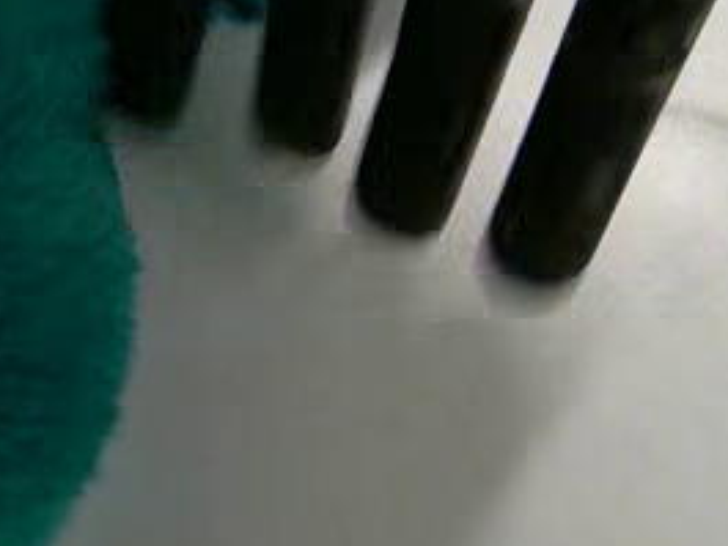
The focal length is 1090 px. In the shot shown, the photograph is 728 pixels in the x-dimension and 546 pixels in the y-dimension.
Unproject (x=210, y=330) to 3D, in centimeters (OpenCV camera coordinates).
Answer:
(-2.5, 0.9, 17.3)

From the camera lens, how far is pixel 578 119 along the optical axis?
140 mm

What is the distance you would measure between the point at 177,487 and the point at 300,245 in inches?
2.17

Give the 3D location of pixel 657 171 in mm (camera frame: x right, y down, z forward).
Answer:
(63, -22, 254)

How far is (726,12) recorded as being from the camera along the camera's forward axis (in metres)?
0.323

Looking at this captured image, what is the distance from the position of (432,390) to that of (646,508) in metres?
0.039

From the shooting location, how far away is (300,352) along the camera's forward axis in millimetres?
177

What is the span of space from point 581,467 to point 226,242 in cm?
6.9

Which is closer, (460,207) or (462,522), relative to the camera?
(462,522)

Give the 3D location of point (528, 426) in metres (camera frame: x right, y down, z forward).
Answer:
(0.027, 0.026, 0.185)

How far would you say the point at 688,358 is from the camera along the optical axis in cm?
21.1

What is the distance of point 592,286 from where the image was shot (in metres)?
0.215

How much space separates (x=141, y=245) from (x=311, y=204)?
36 millimetres

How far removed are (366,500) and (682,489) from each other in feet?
0.186

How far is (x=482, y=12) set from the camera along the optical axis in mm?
143

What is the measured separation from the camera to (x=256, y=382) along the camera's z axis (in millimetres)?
169

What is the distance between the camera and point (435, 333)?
191 millimetres

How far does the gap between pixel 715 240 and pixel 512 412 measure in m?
0.079

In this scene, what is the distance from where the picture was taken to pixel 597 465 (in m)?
0.184
